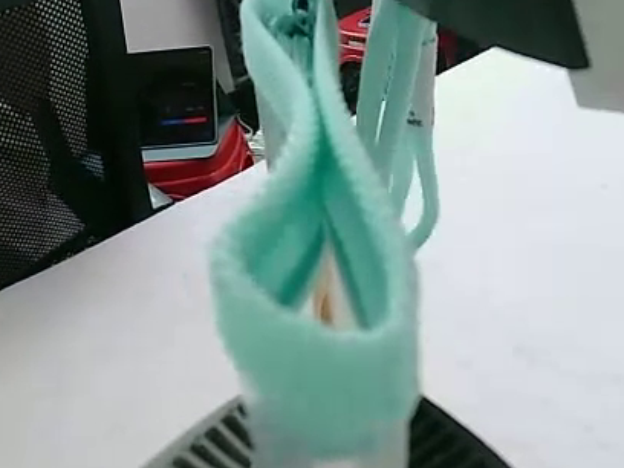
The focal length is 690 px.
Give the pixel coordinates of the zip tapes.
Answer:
(312, 202)

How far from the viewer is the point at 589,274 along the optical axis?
365 millimetres

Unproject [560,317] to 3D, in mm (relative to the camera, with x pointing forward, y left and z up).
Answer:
(343, -126, -42)

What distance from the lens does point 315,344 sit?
0.084 metres

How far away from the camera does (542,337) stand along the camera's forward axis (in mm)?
334

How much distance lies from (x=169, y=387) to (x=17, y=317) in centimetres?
12.0

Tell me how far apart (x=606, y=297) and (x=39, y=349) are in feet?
0.996

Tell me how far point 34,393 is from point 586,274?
294mm

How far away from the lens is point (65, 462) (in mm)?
319

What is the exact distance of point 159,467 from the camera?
0.333 ft

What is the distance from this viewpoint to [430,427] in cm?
11.0

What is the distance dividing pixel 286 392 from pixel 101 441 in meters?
0.266

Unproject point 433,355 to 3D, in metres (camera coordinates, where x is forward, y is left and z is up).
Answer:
(0.336, -0.060, -0.060)

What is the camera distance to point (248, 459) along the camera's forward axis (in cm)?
10.4

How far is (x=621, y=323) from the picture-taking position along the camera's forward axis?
335 millimetres

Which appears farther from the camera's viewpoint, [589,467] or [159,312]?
[159,312]
